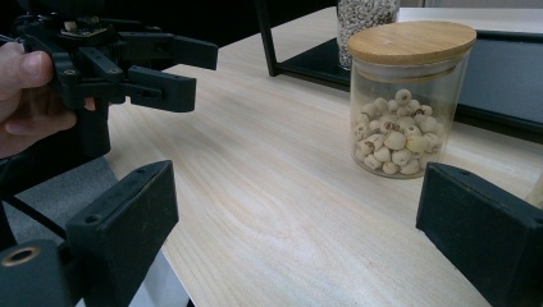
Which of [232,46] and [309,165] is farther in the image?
[232,46]

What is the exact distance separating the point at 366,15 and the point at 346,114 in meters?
0.100

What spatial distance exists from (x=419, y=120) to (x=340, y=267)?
0.092 metres

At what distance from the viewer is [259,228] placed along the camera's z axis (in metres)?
0.162

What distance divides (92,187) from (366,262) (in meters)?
1.553

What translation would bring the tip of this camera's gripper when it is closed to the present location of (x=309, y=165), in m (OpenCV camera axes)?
(0.018, 0.000, 0.084)

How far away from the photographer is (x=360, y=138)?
18.0 centimetres

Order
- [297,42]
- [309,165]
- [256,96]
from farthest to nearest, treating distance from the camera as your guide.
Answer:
1. [297,42]
2. [256,96]
3. [309,165]

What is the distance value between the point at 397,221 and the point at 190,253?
0.116 metres

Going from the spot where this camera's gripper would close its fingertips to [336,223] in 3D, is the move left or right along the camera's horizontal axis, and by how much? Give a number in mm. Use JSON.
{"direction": "right", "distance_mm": 28}

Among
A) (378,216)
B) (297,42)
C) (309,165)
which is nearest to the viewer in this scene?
(378,216)

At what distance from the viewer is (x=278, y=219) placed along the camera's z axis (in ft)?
0.538

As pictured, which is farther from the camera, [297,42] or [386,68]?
[297,42]

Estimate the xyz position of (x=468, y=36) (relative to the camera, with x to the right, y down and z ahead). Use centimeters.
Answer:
(10.2, -6.1, 14.2)

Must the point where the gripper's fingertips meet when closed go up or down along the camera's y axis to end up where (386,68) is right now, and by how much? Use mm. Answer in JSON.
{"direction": "up", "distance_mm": 54}

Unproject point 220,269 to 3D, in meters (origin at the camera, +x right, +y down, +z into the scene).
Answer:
(-0.026, 0.060, 0.145)

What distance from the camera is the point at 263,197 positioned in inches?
7.10

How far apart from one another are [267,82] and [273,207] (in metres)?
0.189

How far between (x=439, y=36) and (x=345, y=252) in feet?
0.411

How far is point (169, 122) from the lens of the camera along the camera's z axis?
0.285 meters

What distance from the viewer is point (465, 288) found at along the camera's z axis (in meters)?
0.118

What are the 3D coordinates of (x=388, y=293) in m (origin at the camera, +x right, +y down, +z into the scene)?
(0.052, 0.061, 0.122)

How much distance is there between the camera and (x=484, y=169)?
0.167m

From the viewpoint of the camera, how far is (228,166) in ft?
0.692

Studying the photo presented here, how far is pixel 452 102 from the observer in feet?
0.513

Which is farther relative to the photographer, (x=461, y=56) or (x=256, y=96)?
(x=256, y=96)

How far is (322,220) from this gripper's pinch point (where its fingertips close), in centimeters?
5.8
